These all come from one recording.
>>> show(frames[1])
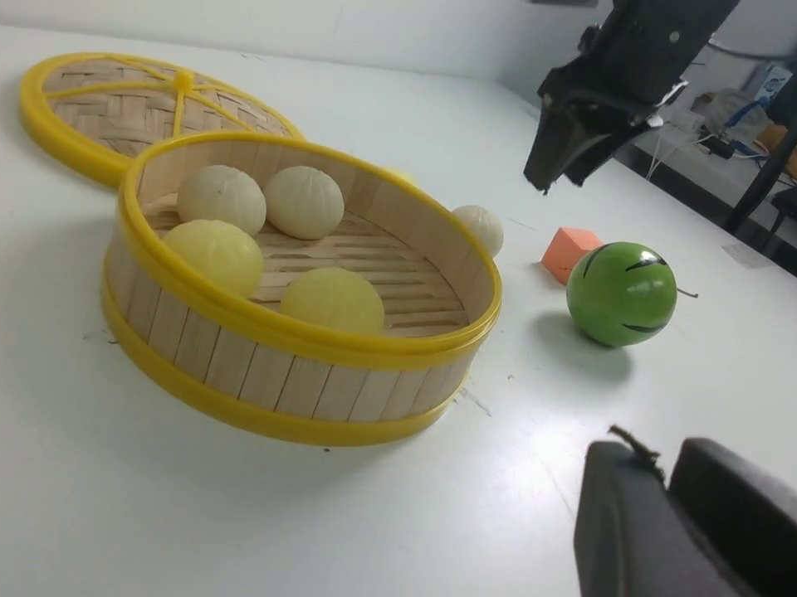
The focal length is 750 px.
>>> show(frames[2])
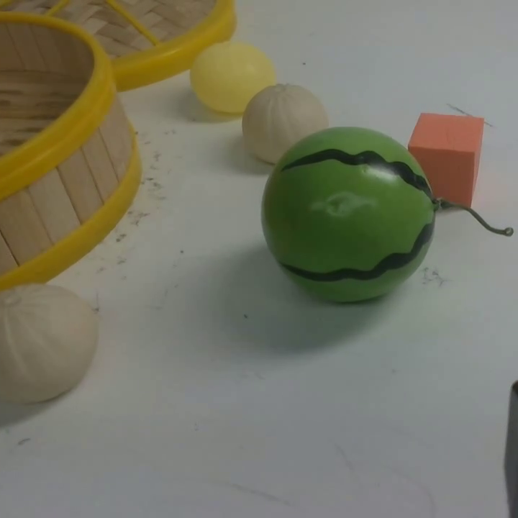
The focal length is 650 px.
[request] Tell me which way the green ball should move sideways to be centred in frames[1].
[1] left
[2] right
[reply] 1
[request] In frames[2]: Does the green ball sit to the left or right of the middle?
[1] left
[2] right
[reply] 2
